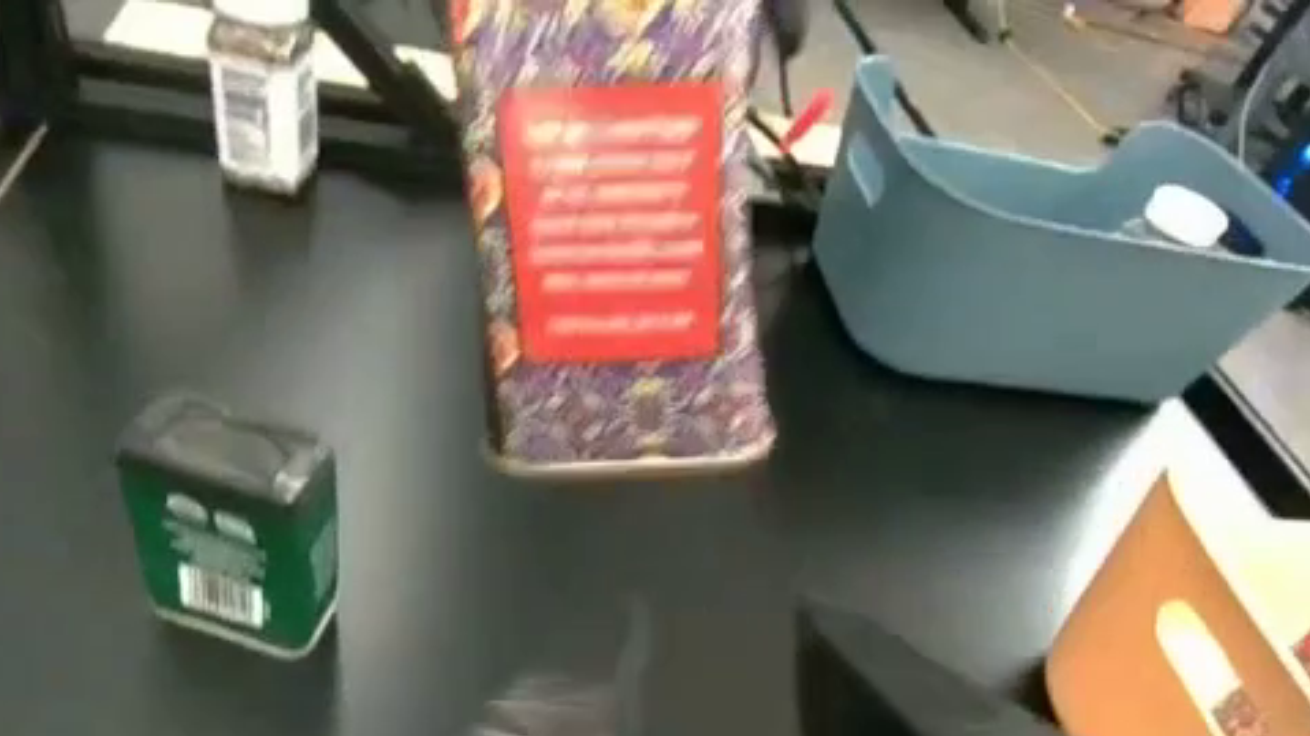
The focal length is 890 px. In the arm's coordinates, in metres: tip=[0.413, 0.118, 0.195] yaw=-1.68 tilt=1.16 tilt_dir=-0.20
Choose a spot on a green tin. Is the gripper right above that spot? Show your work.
Green tin: at (231, 521)
Going straight down, the gripper lands: below the picture
Gap right in the picture ≈ -0.113 m
Gap up in the picture ≈ 0.117 m
Picture right, in the arm's axes = (cos(yaw), sin(yaw)) = (cos(-1.68), sin(-1.68)) = (-0.109, -0.994)
Picture up, in the arm's axes = (-sin(yaw), cos(yaw)) = (0.994, -0.109)
Move = gap right * picture right + gap up * picture up = -0.113 * (-0.109, -0.994) + 0.117 * (0.994, -0.109) = (0.129, 0.100) m
Target = tip + move = (0.413, 0.118) + (0.129, 0.100) = (0.542, 0.218) m
Distance to move = sqrt(0.129^2 + 0.100^2) = 0.163 m
Lined up (within 0.02 m)? 0.163 >= 0.02, so no
